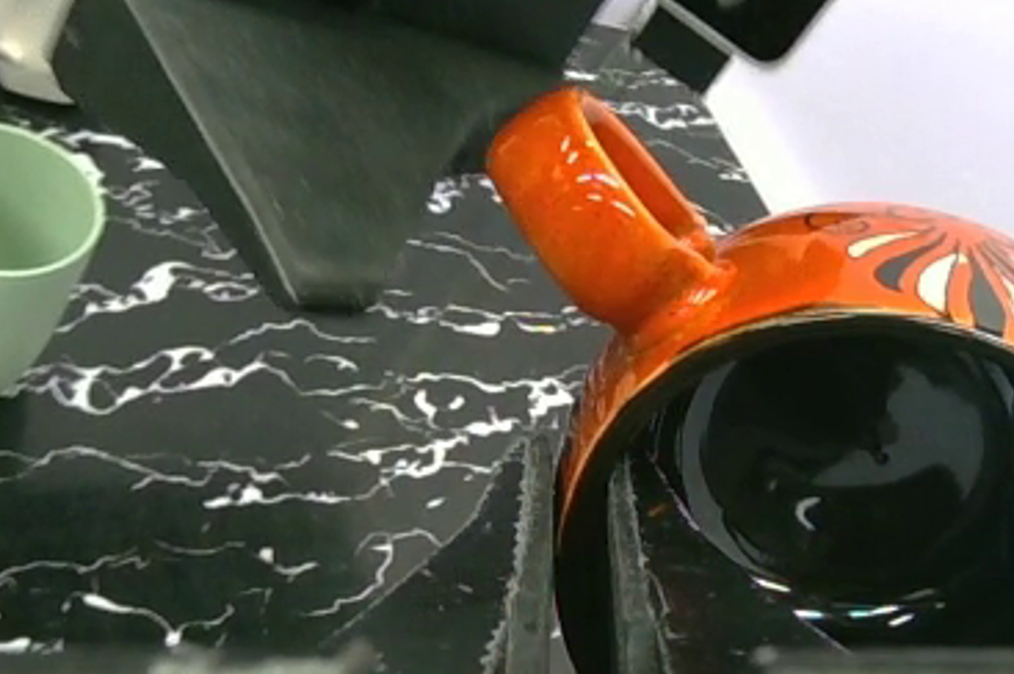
Suppose the red mug located at (x=874, y=396) is centered in the frame; which way should the camera turn to center the handle located at (x=598, y=208) instead, right or left?
Left.
Reading the picture as a north-up map, is the red mug located at (x=874, y=396) further south than the handle located at (x=598, y=208)?
Yes.
If the image were spun a whole turn in its own plane, would the handle located at (x=598, y=208) lie to the left or right of the red mug located at (x=874, y=396)?
Left.
